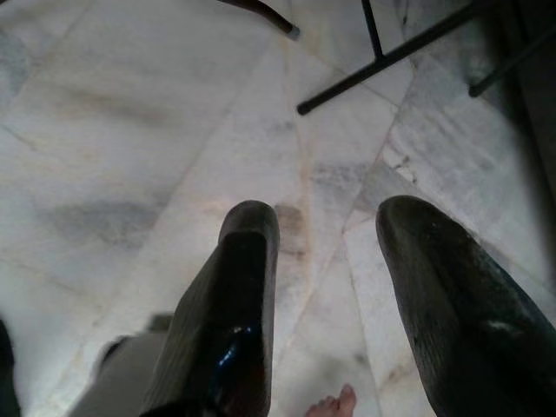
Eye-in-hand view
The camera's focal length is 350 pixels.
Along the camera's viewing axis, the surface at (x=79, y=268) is 58.9 cm out.
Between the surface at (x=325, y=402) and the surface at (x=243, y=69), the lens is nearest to the surface at (x=325, y=402).
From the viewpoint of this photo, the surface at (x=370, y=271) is 70.3 cm away.
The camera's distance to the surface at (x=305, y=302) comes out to 66.1 cm.
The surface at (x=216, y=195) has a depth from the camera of 65.9 cm.
